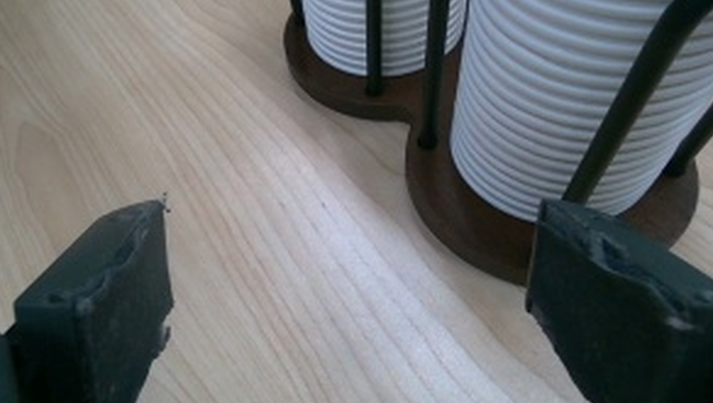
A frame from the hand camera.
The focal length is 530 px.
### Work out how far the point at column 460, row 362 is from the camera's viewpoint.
About 0.184 m

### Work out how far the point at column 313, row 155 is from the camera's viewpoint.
About 0.239 m

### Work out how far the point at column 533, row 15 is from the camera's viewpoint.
About 0.138 m

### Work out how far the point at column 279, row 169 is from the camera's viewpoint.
About 0.235 m

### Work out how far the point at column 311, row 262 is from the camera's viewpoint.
About 0.208 m

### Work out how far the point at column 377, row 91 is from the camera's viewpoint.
About 0.239 m

